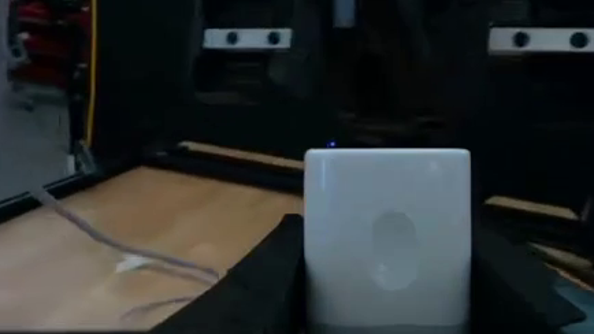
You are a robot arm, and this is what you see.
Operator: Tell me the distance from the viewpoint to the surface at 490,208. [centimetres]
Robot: I'd estimate 63.7 centimetres.
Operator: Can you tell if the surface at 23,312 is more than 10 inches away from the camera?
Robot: Yes
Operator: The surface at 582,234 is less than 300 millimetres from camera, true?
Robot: No
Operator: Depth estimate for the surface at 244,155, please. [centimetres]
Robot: It's 81.7 centimetres away.
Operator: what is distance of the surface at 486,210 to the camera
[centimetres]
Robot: I'd say 63.0 centimetres.
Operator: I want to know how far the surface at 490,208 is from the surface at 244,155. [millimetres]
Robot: Estimated: 430 millimetres.
